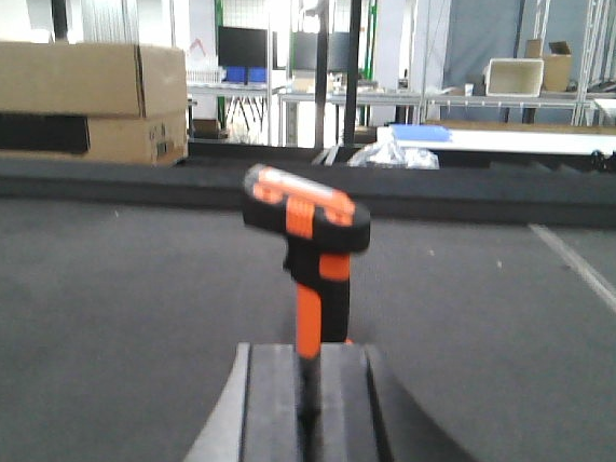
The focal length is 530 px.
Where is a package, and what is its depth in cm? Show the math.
Location: (82, 102)
Opposite edges: (72, 158), (75, 44)
Apparent span = √((75 - 72)² + (158 - 44)²) = 114 px
Real span ≈ 21.7 cm
Depth = focal length × real span / apparent span = 530 × 21.7 / 114 = 100.9 cm
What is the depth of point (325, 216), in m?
0.401
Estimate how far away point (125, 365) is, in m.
0.502
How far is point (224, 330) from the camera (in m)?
0.567
